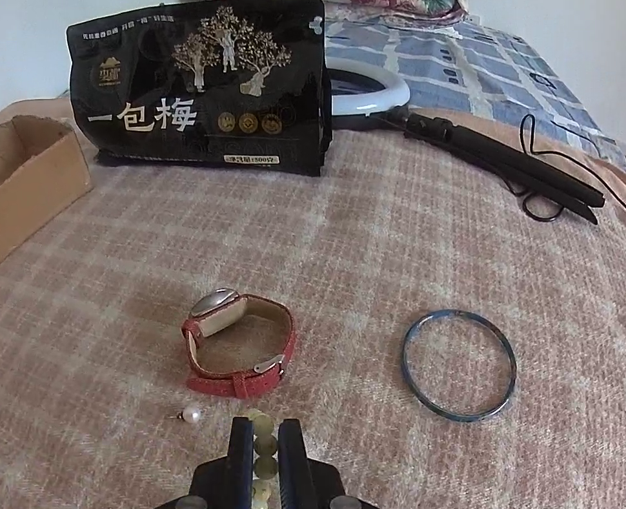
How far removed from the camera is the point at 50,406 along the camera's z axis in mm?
175

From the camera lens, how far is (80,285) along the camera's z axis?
0.24 m

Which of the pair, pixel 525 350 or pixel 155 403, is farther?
pixel 525 350

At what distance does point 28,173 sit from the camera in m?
0.26

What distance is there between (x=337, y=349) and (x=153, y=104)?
261mm

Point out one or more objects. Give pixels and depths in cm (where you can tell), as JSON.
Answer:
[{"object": "pale-green bead bracelet", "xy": [262, 454]}, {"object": "red-strap watch", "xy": [239, 351], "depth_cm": 20.9}, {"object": "ring light", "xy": [368, 92]}, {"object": "blue bangle", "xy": [458, 367]}]

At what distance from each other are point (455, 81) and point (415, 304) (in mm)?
537

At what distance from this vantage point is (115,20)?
0.27 m

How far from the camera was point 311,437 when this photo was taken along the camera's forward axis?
174 millimetres

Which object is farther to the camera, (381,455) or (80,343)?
(80,343)

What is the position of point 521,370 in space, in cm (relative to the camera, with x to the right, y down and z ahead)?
(12.4, 6.1, 20.3)

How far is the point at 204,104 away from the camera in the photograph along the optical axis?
31.1 centimetres

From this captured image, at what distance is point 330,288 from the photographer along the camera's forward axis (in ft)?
0.80

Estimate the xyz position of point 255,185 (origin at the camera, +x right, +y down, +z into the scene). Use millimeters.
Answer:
(-46, -57, 321)

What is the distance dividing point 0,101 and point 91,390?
634 mm

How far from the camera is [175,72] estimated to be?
30.0 centimetres

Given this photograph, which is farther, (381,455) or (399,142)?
(399,142)

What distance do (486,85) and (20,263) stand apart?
712 mm
